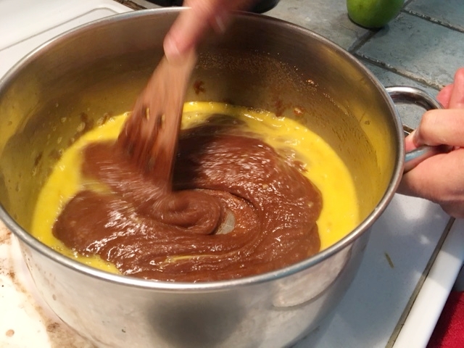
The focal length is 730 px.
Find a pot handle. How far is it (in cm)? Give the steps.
Position in the image: (428, 106)
Opposite edges: (410, 87), (423, 160)
Span in pixels = √((423 - 410)² + (160 - 87)²) = 74 px
Real span ≈ 4.5 cm
Depth = focal length × real span / span in pixels = 730 × 4.5 / 74 = 44.4 cm
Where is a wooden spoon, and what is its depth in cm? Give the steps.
Position in the image: (159, 117)
Opposite edges: (144, 170), (192, 49)
Span in pixels = √((192 - 144)² + (170 - 49)²) = 130 px
Real span ≈ 8.6 cm
Depth = focal length × real span / span in pixels = 730 × 8.6 / 130 = 48.3 cm
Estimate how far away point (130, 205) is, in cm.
49.3
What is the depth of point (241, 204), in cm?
50.8
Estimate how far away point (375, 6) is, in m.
0.61
